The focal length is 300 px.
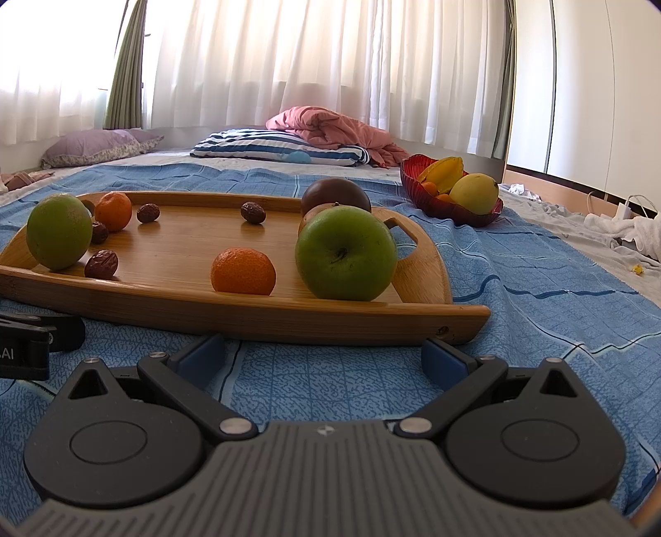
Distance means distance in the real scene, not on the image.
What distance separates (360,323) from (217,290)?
0.081 meters

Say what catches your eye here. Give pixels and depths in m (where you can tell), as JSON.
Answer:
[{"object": "dark purple round fruit", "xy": [334, 194]}, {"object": "pale yellow pear-like fruit", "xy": [475, 192], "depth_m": 0.475}, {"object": "yellow starfruit", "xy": [444, 174], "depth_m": 0.542}, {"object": "red ribbed glass bowl", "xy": [450, 207]}, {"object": "blue patterned bedspread", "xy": [537, 289], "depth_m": 0.265}]

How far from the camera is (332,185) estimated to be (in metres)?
0.269

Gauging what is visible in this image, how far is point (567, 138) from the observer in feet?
3.234

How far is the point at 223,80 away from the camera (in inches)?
57.89

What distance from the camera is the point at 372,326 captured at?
15.9 centimetres

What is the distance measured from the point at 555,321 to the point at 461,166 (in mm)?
426

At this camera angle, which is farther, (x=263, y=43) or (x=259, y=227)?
(x=263, y=43)

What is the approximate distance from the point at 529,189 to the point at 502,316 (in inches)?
60.17

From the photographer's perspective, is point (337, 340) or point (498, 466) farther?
point (337, 340)

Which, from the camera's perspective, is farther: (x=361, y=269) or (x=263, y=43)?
(x=263, y=43)

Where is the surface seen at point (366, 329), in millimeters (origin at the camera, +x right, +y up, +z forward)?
(21, -35, 159)

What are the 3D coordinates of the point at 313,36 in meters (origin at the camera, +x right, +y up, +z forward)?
(-0.073, 1.272, 1.394)

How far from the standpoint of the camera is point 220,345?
0.137 meters

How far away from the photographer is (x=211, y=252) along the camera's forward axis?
0.799ft

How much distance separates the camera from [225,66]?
1434 mm

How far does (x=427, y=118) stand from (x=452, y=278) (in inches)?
65.54

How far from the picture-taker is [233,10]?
1.270m
